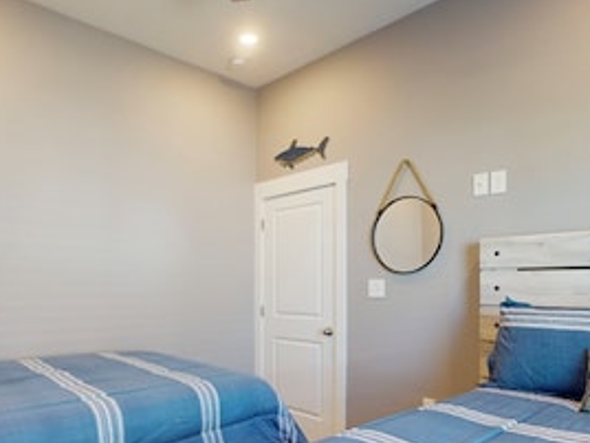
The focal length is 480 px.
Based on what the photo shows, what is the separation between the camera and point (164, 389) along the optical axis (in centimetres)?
185

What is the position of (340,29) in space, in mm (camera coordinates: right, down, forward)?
(253, -1208, 3284)

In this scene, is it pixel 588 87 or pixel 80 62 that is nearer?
pixel 588 87

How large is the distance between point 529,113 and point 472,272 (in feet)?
2.78

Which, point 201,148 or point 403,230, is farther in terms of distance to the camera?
point 201,148

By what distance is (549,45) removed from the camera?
258cm

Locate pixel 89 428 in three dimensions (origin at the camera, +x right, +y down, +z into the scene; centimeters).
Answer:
(-72, 71, 152)

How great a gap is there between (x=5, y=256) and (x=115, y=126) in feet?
3.66

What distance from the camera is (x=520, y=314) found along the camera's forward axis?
2130mm

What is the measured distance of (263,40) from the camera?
11.0ft

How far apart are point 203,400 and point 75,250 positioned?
5.19ft

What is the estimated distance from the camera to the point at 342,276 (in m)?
3.32

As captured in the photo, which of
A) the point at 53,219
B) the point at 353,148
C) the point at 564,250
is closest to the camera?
the point at 564,250

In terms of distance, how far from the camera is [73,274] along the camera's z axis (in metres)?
2.89

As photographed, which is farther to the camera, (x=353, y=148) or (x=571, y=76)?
(x=353, y=148)

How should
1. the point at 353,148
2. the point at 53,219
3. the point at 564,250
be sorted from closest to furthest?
the point at 564,250 < the point at 53,219 < the point at 353,148

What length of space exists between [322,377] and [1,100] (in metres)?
2.70

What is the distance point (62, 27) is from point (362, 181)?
214 cm

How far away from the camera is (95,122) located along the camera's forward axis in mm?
3112

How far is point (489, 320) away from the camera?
99.3 inches

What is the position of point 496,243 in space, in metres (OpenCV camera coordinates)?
(1.00, 0.13, 2.55)

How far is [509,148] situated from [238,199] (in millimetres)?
2033

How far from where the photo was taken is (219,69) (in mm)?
3761
